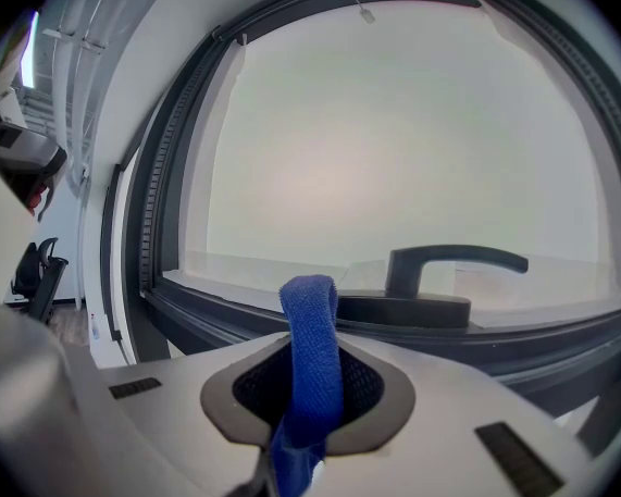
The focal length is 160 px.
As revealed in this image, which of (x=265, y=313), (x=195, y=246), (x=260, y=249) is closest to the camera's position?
(x=265, y=313)

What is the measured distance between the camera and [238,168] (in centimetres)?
24.0

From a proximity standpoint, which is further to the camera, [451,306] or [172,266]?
[172,266]

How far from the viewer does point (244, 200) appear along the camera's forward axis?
0.229m

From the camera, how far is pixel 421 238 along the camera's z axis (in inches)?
5.44

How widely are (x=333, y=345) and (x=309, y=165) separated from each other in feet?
0.623

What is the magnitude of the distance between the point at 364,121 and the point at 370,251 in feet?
0.511

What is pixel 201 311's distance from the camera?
166 millimetres

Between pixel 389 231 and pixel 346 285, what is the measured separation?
71mm

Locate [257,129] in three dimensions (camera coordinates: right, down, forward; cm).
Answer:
(-8.7, -19.6, 23.0)

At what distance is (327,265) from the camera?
0.175 m

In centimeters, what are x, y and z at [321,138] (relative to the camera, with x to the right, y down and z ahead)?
(1.4, -13.8, 18.4)

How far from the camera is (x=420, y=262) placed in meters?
0.113

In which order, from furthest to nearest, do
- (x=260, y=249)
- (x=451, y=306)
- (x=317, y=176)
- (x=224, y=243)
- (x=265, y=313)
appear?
(x=224, y=243)
(x=260, y=249)
(x=317, y=176)
(x=265, y=313)
(x=451, y=306)

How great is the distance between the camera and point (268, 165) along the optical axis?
0.706 ft

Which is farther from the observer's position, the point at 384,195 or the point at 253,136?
the point at 253,136

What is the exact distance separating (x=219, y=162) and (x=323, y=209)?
0.232 metres

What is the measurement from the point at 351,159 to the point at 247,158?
0.543ft

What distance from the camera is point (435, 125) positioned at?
13.0 cm

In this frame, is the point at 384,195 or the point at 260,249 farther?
the point at 260,249

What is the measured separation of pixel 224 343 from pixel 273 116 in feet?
1.024

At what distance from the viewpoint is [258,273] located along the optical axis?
0.698ft

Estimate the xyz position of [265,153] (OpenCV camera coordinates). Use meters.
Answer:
(-0.065, -0.140, 0.219)
